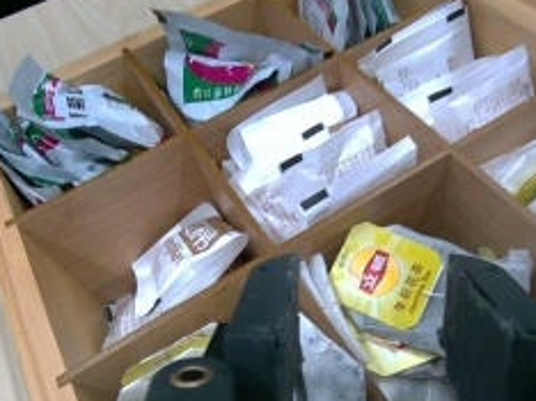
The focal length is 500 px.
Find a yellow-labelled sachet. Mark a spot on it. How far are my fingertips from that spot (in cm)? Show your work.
Where the fingertips would meet: pixel (367, 298), depth ≈ 11.2 cm
Yellow-labelled sachet: pixel (385, 271), depth ≈ 15.9 cm
Ahead = object depth − fingertip depth = 15.9 − 11.2 = 4.7 cm
Right of the fingertips ≈ 1.0 cm
Down from the fingertips ≈ -0.5 cm
Distance = √(ahead² + right² + down²) = √(4.7² + 1.0² + (-0.5)²) = 4.8 cm
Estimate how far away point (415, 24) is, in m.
0.208
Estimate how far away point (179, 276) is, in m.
0.170
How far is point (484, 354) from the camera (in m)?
0.079
